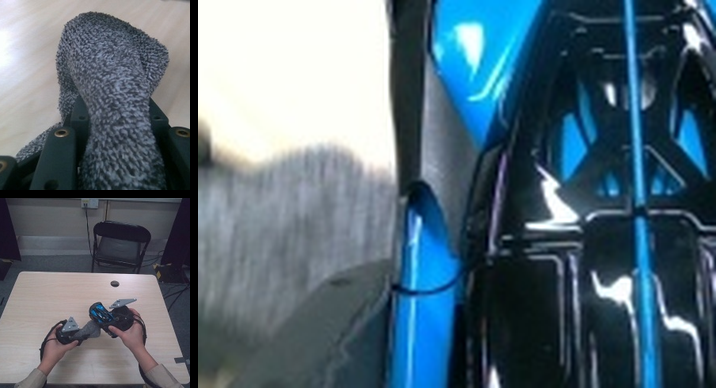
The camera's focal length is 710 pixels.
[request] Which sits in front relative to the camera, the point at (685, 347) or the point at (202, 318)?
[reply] the point at (685, 347)
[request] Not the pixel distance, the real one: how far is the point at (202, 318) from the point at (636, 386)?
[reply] 9.8 cm
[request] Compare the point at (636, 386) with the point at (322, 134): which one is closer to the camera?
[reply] the point at (636, 386)
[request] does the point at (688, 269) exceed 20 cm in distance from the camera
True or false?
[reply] false
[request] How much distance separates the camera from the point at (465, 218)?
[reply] 8.6 cm
